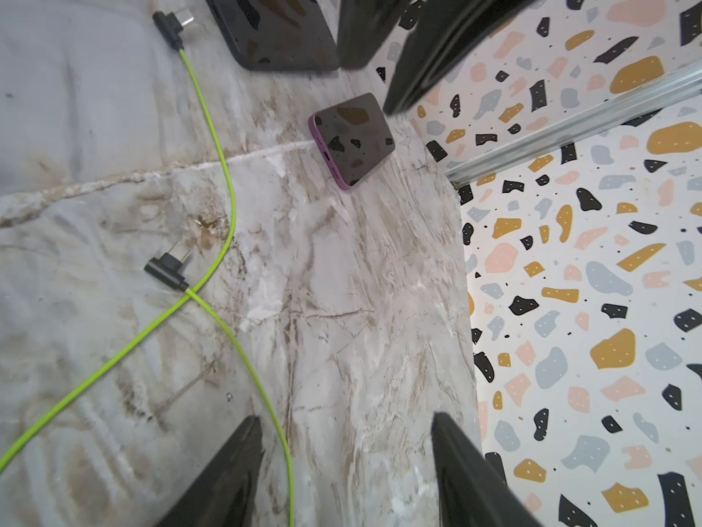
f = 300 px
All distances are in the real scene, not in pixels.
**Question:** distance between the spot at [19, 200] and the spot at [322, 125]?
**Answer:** About 211 millimeters

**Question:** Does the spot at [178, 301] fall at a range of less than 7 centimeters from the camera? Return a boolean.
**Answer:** False

